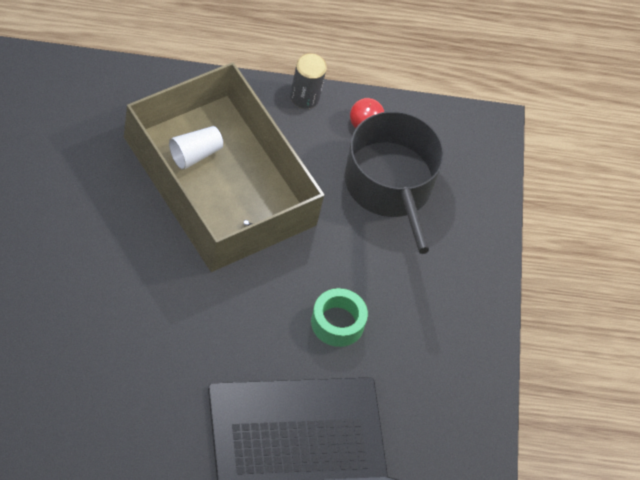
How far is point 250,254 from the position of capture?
15.427 feet

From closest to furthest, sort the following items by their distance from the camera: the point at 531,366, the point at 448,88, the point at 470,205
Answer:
the point at 470,205
the point at 531,366
the point at 448,88

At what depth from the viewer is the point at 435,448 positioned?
452.1 cm

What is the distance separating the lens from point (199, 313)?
15.136ft

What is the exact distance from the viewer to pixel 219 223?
15.525 ft

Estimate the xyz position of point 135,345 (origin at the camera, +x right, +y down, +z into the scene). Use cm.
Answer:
(-37.5, 21.4, 455.4)

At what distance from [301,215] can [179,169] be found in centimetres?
30.0

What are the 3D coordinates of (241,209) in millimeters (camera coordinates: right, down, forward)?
(-167, -65, 4758)

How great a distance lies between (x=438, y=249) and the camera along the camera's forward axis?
15.665ft

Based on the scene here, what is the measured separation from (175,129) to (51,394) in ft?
2.295

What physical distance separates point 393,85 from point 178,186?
4.340 feet

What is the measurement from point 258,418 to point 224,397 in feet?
0.267

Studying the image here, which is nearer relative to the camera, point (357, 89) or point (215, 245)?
point (215, 245)

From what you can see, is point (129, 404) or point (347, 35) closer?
point (129, 404)

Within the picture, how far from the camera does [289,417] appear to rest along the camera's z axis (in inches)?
177.17

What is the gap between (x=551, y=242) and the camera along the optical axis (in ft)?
18.498

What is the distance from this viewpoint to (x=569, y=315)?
553.1 cm
